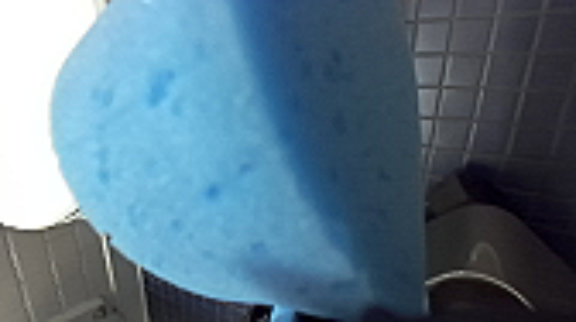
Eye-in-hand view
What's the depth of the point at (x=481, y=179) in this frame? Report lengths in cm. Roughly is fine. about 50 cm
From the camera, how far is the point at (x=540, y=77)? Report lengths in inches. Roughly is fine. about 17 in
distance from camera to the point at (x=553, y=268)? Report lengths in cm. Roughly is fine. about 28 cm
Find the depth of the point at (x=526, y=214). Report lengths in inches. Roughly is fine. about 19 in
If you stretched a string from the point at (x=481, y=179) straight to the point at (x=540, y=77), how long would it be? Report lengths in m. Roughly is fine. about 0.17 m
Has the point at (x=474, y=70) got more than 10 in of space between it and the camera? yes
